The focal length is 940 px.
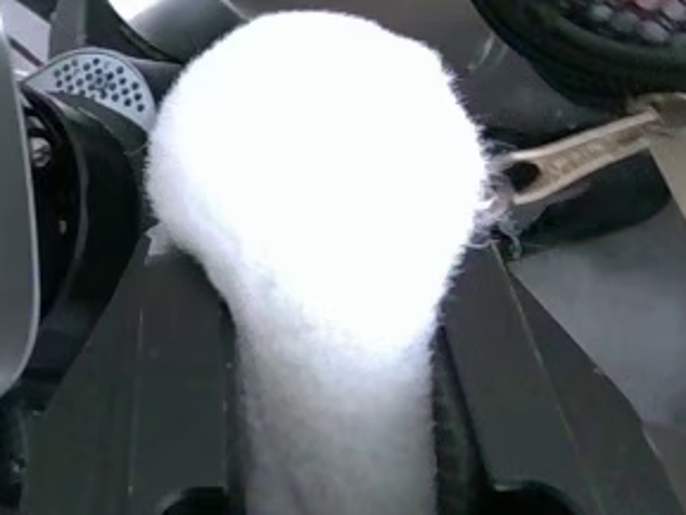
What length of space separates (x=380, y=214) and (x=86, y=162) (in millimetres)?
163

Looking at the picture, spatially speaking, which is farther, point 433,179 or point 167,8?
point 167,8

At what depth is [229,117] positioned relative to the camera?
74 mm

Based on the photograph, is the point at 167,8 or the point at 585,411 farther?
the point at 167,8

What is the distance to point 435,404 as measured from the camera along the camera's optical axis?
2.82 inches

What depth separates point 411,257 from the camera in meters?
0.070

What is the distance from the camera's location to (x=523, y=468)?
0.212 ft

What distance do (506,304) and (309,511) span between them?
22 millimetres

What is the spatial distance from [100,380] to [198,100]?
0.079 ft

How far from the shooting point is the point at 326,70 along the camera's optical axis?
75 millimetres

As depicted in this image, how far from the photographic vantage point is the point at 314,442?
0.071m

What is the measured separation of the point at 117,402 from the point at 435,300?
2.4 centimetres

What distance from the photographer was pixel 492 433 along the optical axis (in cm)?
6.6

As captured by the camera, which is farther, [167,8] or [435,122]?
[167,8]

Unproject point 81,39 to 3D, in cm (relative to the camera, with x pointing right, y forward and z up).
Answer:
(-10.0, 34.6, 8.3)

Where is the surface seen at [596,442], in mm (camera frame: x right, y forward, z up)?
(17, 67, -12)

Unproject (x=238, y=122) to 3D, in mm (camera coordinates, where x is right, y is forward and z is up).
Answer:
(-8, 73, 11)

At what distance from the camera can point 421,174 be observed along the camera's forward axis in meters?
0.072

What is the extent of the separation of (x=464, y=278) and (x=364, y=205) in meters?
0.012

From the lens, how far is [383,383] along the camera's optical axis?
0.070 meters
